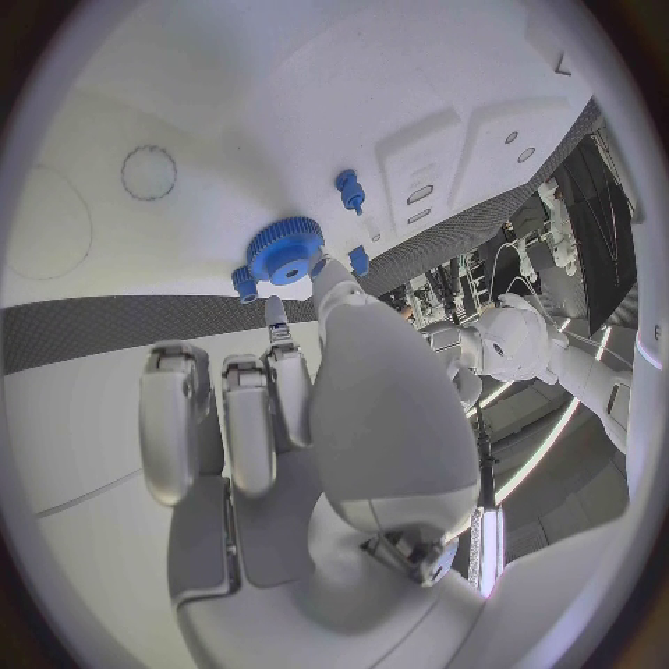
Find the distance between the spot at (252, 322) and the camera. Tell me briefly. The spot at (252, 322) is at a depth of 32.8 centimeters.
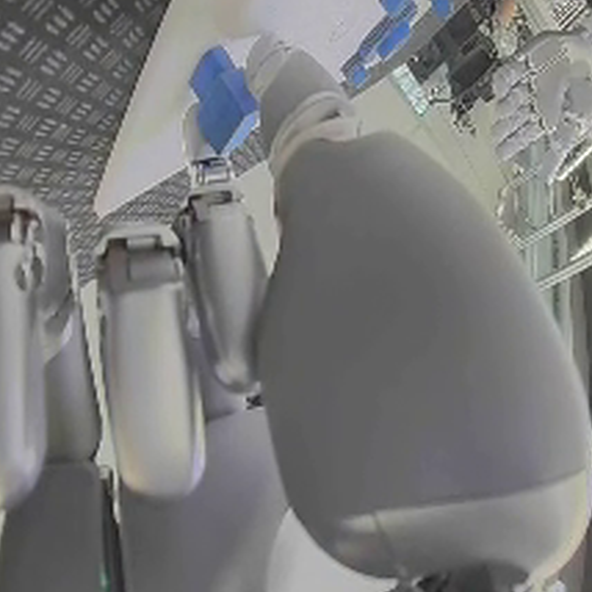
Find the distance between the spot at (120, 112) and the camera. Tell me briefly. The spot at (120, 112) is at a depth of 12.3 centimeters.
